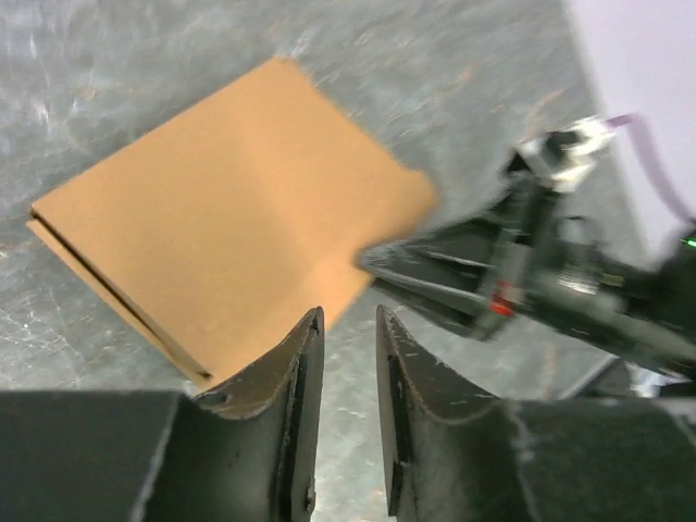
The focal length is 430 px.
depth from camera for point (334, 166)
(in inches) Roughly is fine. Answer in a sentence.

From where the picture was taken, point (334, 166) is about 12 in away.

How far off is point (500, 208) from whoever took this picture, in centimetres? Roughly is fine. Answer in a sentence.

The camera sees point (500, 208) at a depth of 27 cm.

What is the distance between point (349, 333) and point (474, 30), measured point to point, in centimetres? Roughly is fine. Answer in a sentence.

Point (349, 333) and point (474, 30) are 38 cm apart.

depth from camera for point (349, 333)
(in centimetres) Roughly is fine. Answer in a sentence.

Point (349, 333) sits 34 cm from the camera.

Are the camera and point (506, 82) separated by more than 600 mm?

nope

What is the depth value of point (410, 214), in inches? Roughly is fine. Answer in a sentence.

The distance from the camera to point (410, 214) is 13 in.

